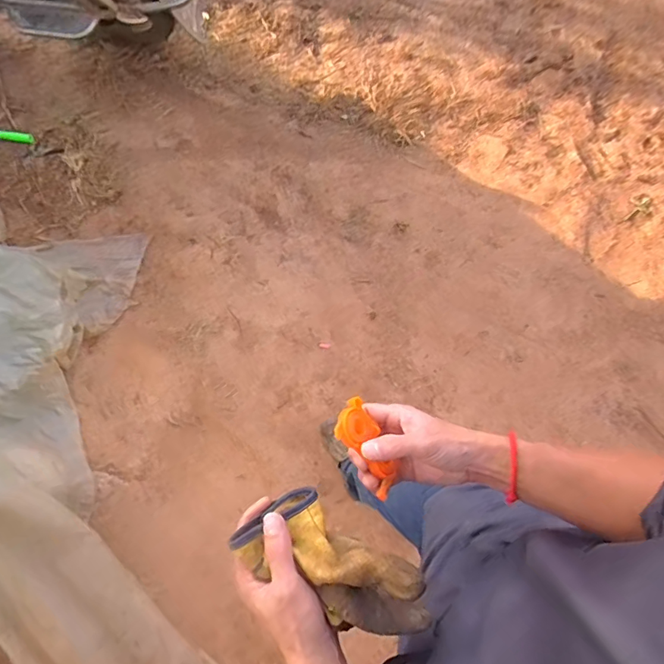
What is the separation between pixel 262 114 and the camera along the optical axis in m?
2.00

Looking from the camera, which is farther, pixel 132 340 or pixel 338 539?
pixel 132 340

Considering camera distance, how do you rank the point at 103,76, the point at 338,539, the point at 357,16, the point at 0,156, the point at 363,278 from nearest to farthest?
the point at 338,539 < the point at 363,278 < the point at 0,156 < the point at 103,76 < the point at 357,16

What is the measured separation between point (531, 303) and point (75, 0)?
6.666 feet

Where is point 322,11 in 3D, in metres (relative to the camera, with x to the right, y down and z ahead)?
(-0.051, -1.695, 2.347)

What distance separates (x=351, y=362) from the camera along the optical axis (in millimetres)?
1510

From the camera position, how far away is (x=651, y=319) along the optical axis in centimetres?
155.7

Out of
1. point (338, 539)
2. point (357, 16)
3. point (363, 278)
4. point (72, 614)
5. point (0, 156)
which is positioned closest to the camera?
point (338, 539)

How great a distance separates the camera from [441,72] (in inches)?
85.45

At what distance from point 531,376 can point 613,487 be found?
3.830 feet

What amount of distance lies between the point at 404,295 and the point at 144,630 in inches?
47.67

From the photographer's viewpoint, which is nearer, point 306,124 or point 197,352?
point 197,352

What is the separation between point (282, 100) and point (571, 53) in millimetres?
1486

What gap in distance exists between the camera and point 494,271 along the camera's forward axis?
1.63 m

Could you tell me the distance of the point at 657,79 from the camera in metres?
2.04

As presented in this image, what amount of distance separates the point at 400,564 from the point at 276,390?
115.6cm

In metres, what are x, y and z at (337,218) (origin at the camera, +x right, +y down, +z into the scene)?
(0.021, -0.445, 1.758)

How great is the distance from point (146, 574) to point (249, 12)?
8.257ft

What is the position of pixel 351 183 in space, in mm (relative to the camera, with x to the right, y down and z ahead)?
(81, -596, 1804)

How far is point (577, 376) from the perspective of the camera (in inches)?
58.62

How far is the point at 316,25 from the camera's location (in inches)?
89.90

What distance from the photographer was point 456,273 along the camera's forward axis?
1623mm
